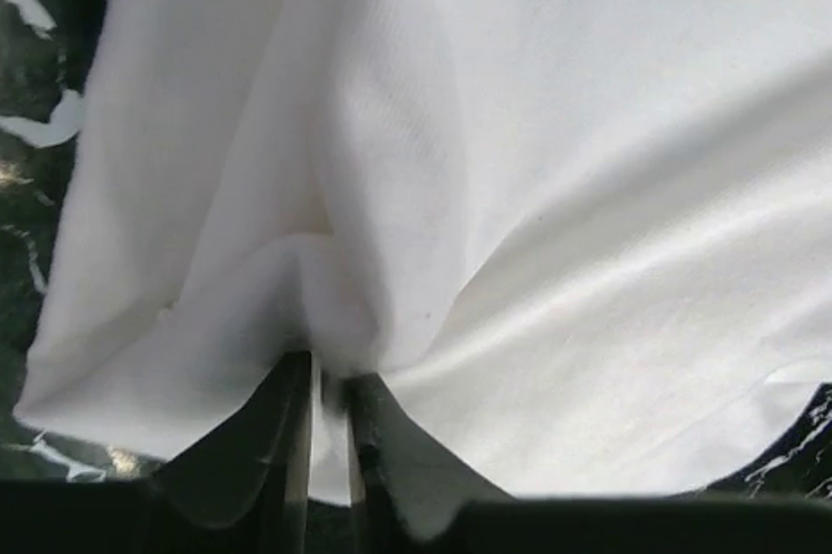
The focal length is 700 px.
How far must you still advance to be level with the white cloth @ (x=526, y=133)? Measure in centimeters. 1.8
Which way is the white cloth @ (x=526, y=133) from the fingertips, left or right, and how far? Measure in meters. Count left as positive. -0.035
